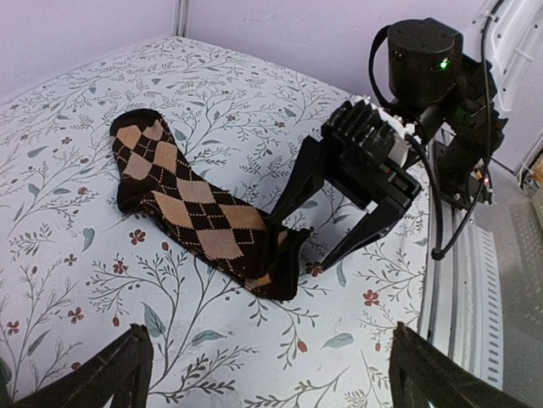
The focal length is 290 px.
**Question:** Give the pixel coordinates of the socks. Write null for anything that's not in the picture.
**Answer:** (222, 229)

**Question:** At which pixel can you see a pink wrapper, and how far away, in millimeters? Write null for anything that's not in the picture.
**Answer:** null

